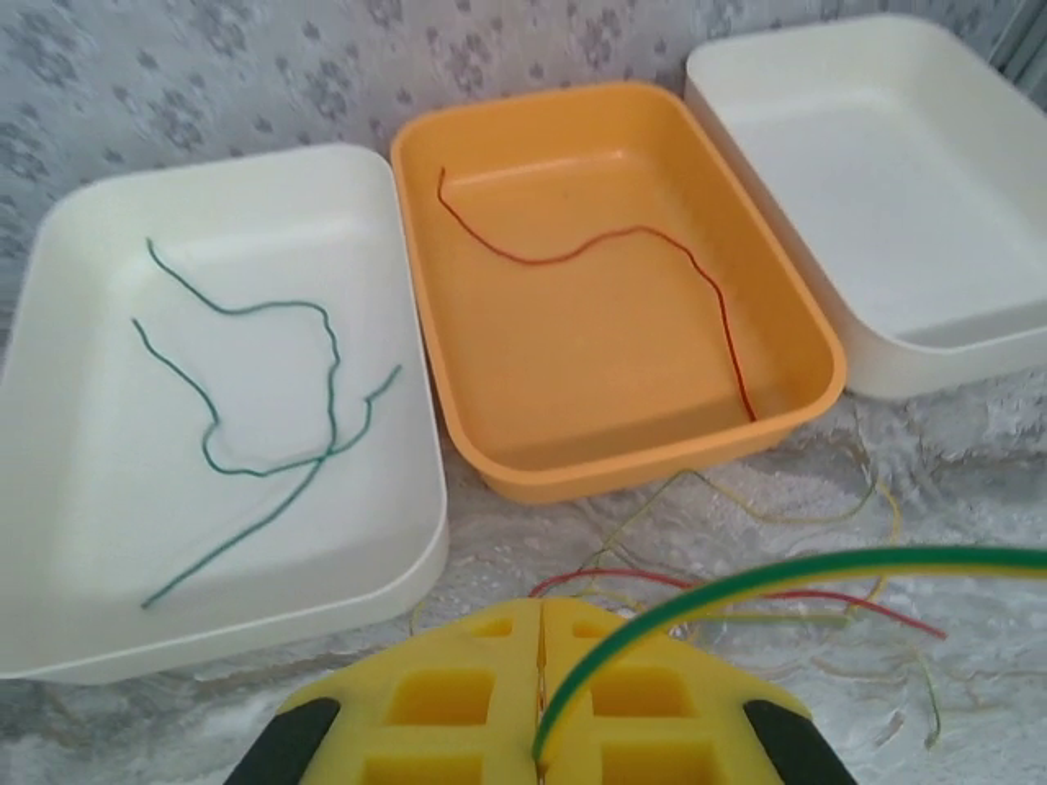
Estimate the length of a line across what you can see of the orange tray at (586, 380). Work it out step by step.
Physical size ≈ 24.9 cm
Edge pixels: (423, 326), (775, 238)
Size in the image = √((775 - 423)² + (326 - 238)²) = 363 px
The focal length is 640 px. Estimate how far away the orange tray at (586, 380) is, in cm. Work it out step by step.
Distance from the camera = focal length × physical size / size in the image = 640 × 24.9 / 363 = 43.9 cm
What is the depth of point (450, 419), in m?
0.368
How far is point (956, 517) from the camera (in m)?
0.408
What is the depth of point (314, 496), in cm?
41.9
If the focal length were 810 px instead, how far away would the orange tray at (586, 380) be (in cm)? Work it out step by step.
Distance from the camera = focal length × physical size / size in the image = 810 × 24.9 / 363 = 55.6 cm
